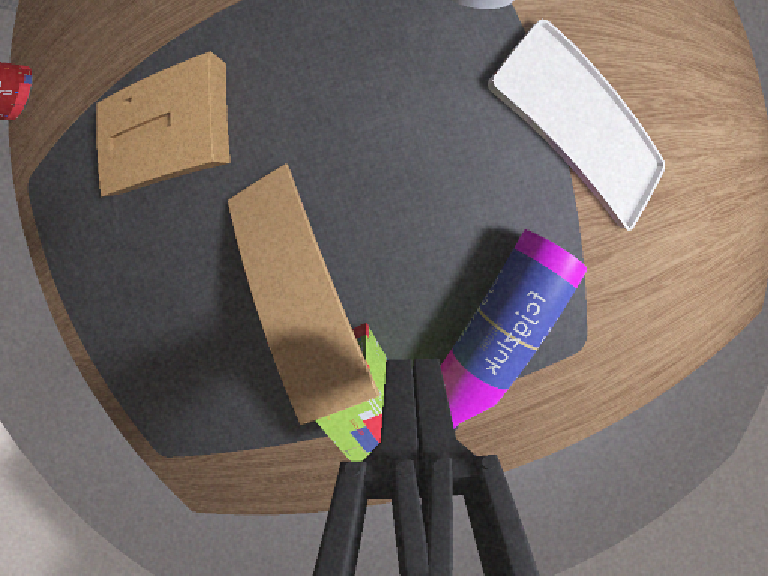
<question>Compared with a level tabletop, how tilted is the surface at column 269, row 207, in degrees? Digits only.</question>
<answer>30</answer>
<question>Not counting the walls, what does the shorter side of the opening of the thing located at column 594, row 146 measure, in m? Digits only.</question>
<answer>0.08</answer>
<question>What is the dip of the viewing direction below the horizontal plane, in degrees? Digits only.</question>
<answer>71</answer>
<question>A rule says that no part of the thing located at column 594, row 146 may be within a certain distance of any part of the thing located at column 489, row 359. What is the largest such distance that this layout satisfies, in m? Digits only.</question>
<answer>0.06</answer>
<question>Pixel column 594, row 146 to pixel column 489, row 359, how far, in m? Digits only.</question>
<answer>0.18</answer>
